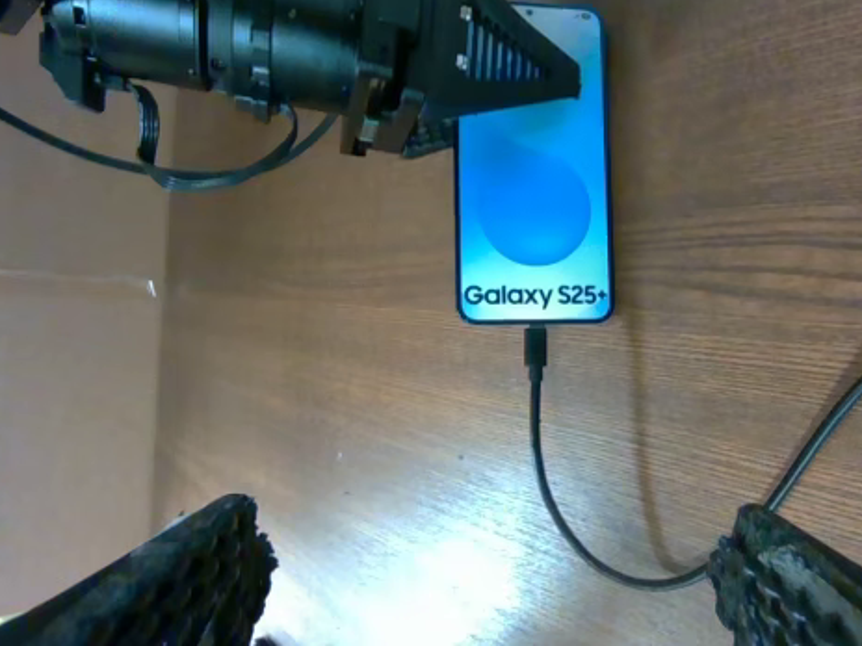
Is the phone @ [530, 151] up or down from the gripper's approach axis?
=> up
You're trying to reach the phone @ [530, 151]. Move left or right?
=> right
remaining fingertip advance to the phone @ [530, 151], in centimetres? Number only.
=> 22.0
